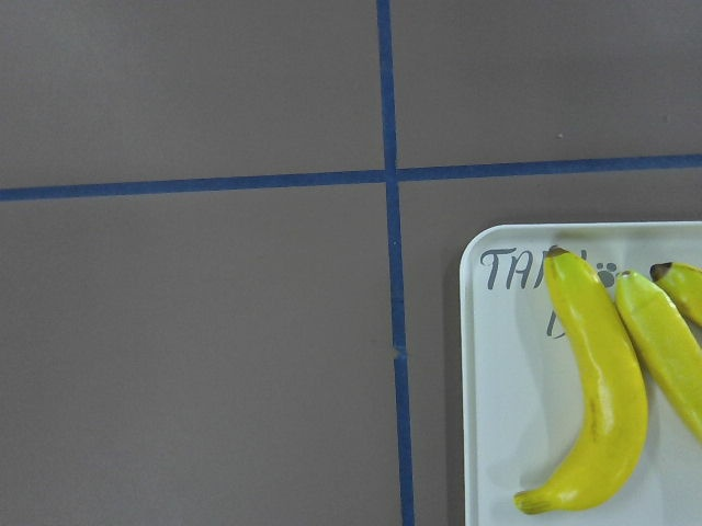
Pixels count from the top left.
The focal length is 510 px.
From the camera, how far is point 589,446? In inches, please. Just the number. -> 14
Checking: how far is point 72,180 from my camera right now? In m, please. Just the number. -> 0.40
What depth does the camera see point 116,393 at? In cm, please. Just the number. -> 40
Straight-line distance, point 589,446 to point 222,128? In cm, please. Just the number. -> 36
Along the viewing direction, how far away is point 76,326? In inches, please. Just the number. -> 16
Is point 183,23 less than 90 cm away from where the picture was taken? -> yes
